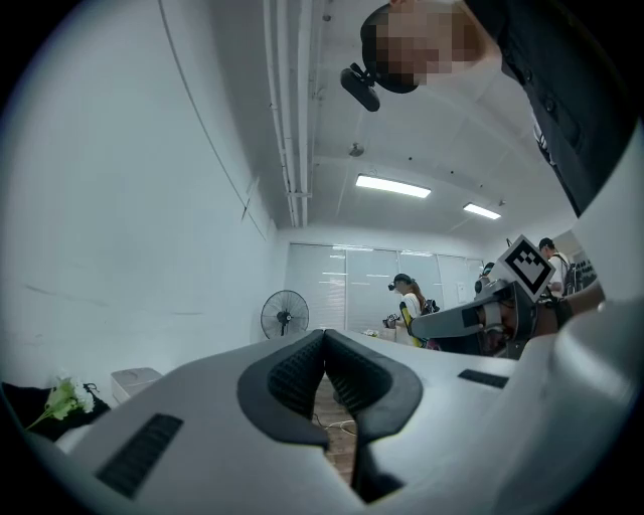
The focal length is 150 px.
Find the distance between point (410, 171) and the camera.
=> Its depth is about 2.29 metres.
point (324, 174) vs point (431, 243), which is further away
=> Point (431, 243) is further away.
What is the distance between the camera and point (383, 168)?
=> It's 2.32 metres away.
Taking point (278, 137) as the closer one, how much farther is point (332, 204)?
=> Approximately 1.81 metres.
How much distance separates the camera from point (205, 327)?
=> Close to 0.83 metres.
